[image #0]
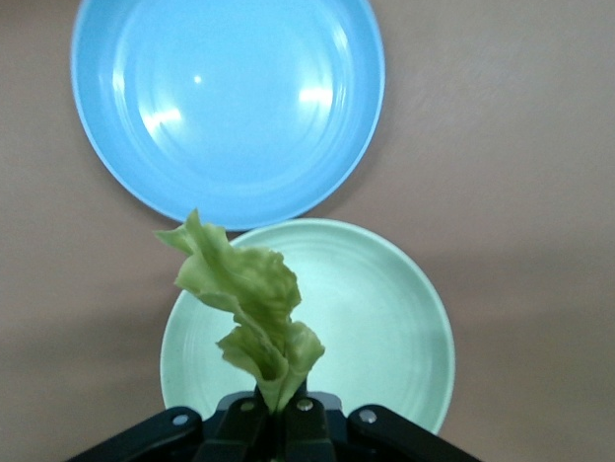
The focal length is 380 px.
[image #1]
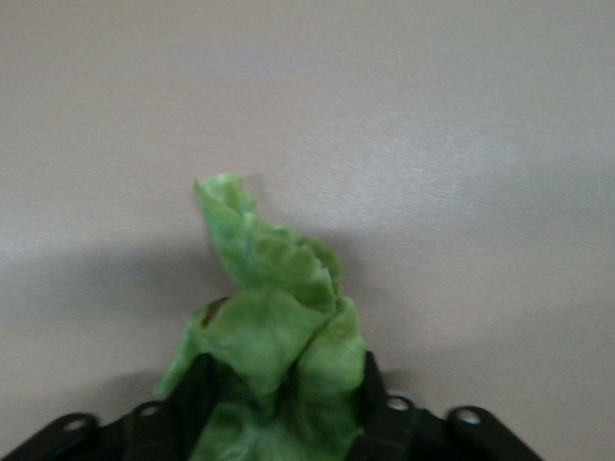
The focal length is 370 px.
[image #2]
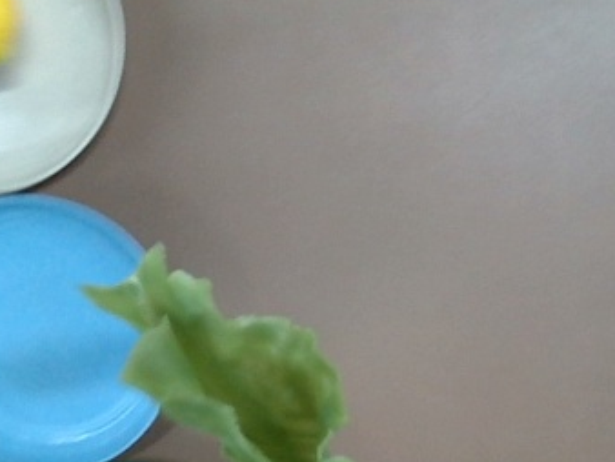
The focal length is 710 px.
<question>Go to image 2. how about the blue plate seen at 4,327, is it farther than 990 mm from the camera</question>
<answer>No</answer>
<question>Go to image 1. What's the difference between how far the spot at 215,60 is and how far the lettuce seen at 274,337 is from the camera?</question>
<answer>21 mm behind.</answer>
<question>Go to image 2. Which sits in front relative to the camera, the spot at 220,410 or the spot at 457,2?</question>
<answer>Pretty sure it's the spot at 220,410.</answer>
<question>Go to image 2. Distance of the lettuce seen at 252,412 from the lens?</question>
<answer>It's roughly 128 mm from the lens.</answer>
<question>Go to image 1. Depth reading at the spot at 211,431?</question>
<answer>It's 128 mm away.</answer>
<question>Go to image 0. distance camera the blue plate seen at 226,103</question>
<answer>Estimated at 280 mm.</answer>
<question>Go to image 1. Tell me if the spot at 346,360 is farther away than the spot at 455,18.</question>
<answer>No</answer>
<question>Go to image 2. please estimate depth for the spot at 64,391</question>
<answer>About 506 mm.</answer>
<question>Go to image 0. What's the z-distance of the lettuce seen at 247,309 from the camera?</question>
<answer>I'd estimate 122 mm.</answer>
